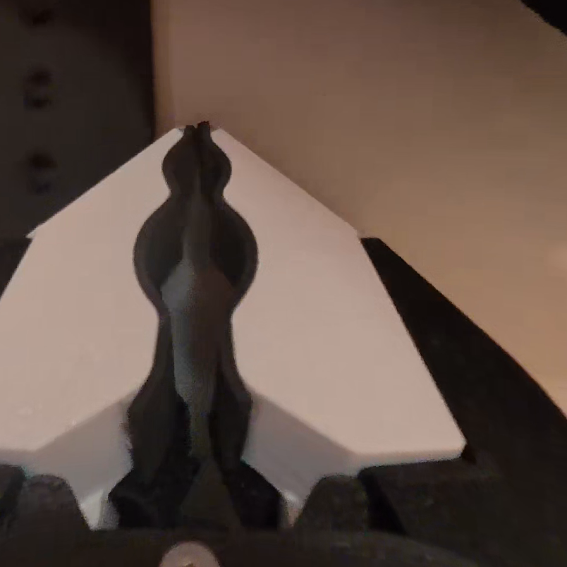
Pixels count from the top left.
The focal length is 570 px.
Query: how much further is point (275, 134) than point (447, 384) from the cam
Roughly is fine. Answer in a sentence.
Result: Point (275, 134) sits 7 cm further back.
Query: how far behind point (63, 520), depth-wise, is point (312, 217)? Roughly is fine. Tell me briefly.
Result: Close to 4 cm.
Query: Camera-to-point (221, 125) range? Roughly is fine. Answer in a sentence.
Result: It's 15 cm away.
Query: How far is it from point (221, 125) over to point (447, 384)? Roughly is fine. Tell me briefly.
Result: Estimated: 10 cm.
